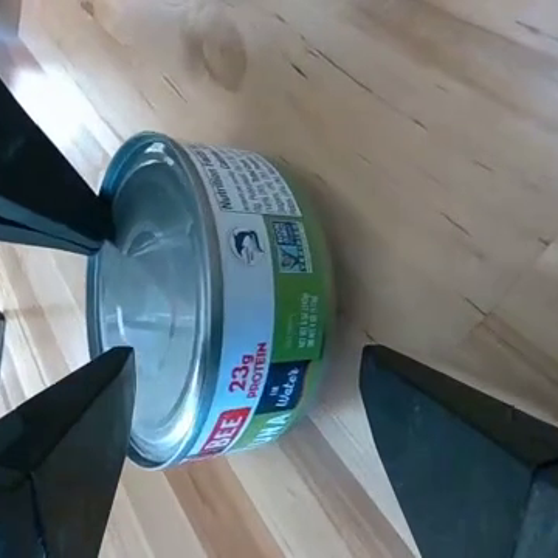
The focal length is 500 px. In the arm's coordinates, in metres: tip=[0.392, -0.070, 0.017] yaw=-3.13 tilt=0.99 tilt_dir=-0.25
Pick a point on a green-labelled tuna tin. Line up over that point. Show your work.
Green-labelled tuna tin: at (210, 278)
Going straight down, the gripper lands at: (254, 371)
Error right in the picture ≈ -0.004 m
Error up in the picture ≈ 0.020 m
Picture right, in the arm's axes = (cos(yaw), sin(yaw)) = (cos(-3.13), sin(-3.13)) = (-1.000, -0.012)
Picture up, in the arm's axes = (-sin(yaw), cos(yaw)) = (0.012, -1.000)
Move = error right × picture right + error up × picture up = -0.004 × (-1.000, -0.012) + 0.020 × (0.012, -1.000) = (0.004, -0.020) m
New position = tip + move = (0.392, -0.070) + (0.004, -0.020) = (0.396, -0.090) m
Distance to move = √(0.004² + (-0.020)²) = 0.02040 m
Lined up to begin with (within 0.02 m)? 0.02040 ≥ 0.02, so no
